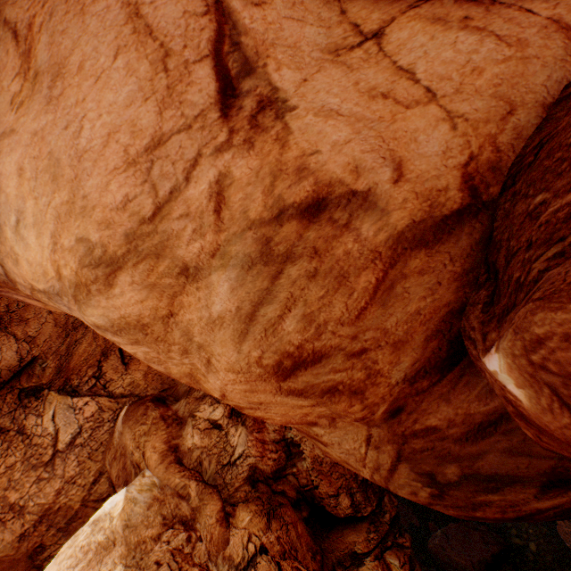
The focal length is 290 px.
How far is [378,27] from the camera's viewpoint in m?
4.79

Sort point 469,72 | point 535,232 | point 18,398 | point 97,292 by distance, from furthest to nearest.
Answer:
point 18,398 → point 97,292 → point 469,72 → point 535,232

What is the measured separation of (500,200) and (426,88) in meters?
2.04

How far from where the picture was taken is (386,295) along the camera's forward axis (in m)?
4.61

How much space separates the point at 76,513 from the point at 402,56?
67.2 ft

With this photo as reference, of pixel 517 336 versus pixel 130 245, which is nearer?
pixel 517 336

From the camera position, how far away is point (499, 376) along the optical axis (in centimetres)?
386

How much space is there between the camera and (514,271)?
3.57 m

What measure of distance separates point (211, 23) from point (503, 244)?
18.8 ft

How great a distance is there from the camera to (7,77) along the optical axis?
562 centimetres

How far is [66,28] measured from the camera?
514cm

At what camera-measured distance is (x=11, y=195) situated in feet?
18.6

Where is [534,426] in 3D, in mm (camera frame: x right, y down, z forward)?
(3468, 1967, 3971)

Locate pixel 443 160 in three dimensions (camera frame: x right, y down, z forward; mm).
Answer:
(2381, -1885, 4293)

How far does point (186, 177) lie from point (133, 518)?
38.2 ft

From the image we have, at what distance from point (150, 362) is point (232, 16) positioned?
726 cm

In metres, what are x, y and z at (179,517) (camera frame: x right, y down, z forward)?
(-3.74, 8.22, 10.09)

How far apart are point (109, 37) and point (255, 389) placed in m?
7.00

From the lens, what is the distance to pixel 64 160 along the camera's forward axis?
203 inches

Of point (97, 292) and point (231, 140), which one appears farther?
point (97, 292)

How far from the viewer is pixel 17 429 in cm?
1401

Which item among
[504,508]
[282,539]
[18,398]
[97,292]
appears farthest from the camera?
[18,398]

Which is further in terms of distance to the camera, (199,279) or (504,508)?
(504,508)
